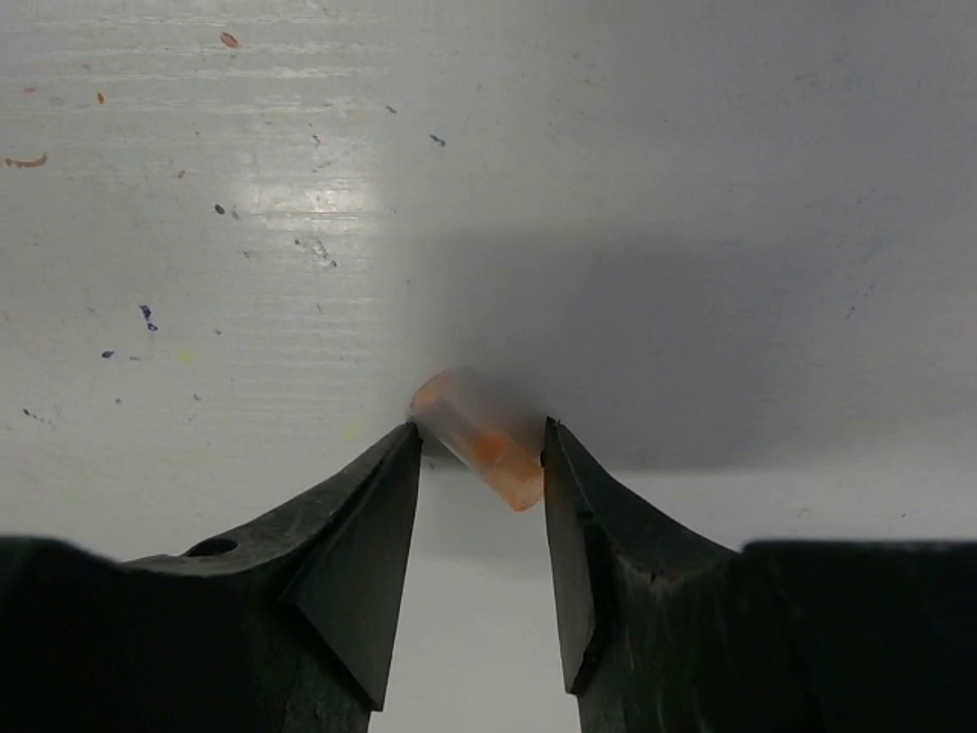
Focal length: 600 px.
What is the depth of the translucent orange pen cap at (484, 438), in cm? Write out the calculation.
Physical span: about 1.8 cm
Edges: (463, 462), (513, 406)
Apparent span = sqrt((513 - 463)^2 + (462 - 406)^2) = 75 px
Depth = focal length * physical span / apparent span = 600 * 1.8 / 75 = 14.4 cm
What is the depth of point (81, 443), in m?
0.15
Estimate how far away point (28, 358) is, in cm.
14.0
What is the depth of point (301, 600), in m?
0.07
